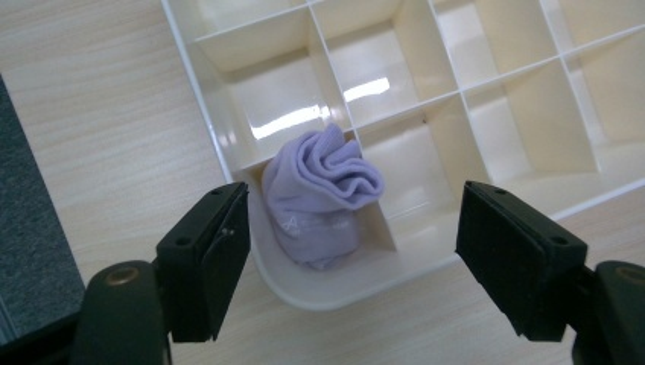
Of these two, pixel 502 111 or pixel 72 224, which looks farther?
pixel 502 111

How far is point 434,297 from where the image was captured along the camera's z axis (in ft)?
0.70

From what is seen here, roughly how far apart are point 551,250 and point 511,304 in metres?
0.02

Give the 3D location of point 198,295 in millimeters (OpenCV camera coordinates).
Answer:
(-26, 23, 68)

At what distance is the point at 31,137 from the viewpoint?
0.19 meters

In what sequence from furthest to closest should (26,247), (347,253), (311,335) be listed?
1. (26,247)
2. (311,335)
3. (347,253)

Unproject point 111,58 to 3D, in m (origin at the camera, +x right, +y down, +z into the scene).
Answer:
(-0.125, -0.074, 0.195)

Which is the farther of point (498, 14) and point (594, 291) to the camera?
point (498, 14)

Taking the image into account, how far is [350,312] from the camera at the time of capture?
209 millimetres

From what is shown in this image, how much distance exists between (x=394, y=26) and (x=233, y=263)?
0.18m

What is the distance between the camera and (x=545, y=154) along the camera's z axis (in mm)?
202

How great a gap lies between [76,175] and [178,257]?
17.4cm

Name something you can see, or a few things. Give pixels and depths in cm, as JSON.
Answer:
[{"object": "lilac sock", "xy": [324, 199], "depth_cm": 15.5}]

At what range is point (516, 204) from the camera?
0.272 ft

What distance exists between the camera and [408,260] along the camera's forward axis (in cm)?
14.6

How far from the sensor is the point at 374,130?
206 millimetres

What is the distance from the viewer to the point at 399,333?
21.2cm
